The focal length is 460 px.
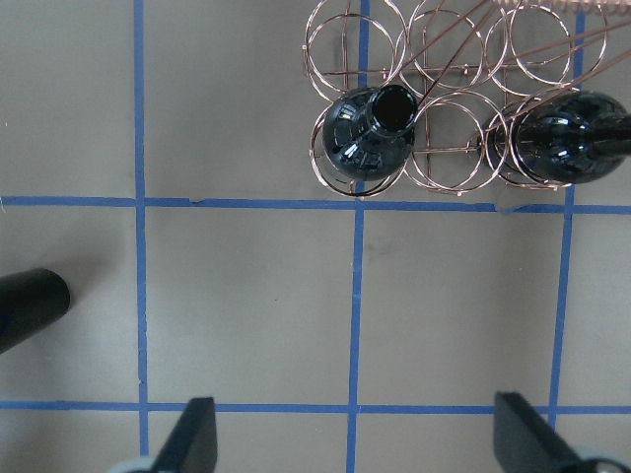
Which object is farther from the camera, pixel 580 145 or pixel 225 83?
pixel 225 83

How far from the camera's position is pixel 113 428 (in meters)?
0.530

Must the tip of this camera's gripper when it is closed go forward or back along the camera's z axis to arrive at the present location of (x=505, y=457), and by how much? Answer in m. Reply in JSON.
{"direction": "back", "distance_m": 0.023}

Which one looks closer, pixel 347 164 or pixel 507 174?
pixel 347 164

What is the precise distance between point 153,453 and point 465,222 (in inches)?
17.77

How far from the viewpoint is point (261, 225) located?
0.507 meters

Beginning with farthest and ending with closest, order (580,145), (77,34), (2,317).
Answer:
(77,34), (2,317), (580,145)

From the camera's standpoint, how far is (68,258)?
50.9 cm

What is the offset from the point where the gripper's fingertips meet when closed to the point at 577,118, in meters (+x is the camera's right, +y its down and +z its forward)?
(0.177, -0.144, 0.174)

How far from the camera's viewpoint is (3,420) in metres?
0.527

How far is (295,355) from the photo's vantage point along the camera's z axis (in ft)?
1.718

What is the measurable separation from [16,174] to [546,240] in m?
0.594

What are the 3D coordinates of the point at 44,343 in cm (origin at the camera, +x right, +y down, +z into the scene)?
(-31.6, 12.6, 51.9)

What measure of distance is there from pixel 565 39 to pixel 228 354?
50.8 cm

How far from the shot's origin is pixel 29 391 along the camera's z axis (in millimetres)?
524

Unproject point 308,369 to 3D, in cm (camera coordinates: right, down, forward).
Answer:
(-1.5, 15.7, 52.6)

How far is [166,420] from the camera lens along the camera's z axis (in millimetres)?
530

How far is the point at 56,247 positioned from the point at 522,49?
556 millimetres

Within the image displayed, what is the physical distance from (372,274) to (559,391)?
10.35 inches

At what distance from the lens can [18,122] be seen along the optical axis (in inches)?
19.35

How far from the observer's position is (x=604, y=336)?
1.727 feet

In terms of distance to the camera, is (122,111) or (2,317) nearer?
(2,317)

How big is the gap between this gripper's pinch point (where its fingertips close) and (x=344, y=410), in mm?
400

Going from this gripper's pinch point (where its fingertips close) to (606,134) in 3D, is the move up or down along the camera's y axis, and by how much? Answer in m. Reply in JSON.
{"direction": "up", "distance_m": 0.128}

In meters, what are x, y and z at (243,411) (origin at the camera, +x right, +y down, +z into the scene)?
(-0.091, 0.207, 0.530)

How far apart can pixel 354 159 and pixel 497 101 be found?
0.805 ft

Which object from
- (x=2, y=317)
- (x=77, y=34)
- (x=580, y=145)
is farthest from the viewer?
(x=77, y=34)
